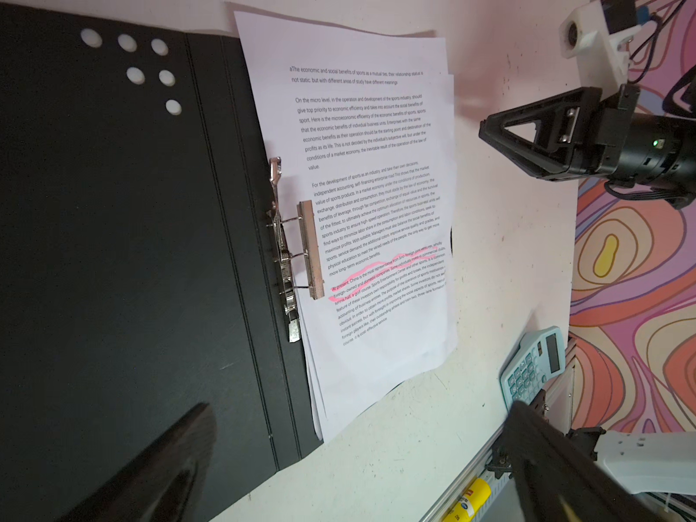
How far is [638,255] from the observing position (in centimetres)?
59.3

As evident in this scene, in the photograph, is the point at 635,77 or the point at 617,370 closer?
the point at 635,77

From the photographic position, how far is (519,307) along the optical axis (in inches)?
19.64

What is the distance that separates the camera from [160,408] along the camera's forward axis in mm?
192

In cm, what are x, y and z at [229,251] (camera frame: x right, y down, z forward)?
(-8.2, -0.6, 20.5)

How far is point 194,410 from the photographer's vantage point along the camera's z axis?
3.48 inches

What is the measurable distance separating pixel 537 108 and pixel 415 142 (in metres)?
0.118

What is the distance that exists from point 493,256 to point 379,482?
31.4cm

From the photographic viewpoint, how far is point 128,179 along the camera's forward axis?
16.7 centimetres

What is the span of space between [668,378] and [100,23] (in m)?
0.984

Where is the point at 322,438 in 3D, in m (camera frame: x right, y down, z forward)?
(-0.024, 0.153, 0.272)

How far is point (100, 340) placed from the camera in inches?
6.66

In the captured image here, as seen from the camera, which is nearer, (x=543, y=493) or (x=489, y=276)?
(x=543, y=493)

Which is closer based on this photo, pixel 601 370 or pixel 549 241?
pixel 549 241

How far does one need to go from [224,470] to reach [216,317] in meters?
0.111

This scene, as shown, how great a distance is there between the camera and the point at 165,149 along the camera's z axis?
0.575 feet

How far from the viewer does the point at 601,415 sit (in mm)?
721

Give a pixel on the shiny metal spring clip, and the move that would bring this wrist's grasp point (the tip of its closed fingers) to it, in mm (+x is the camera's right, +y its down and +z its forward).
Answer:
(312, 248), offset (-27, -58, 119)
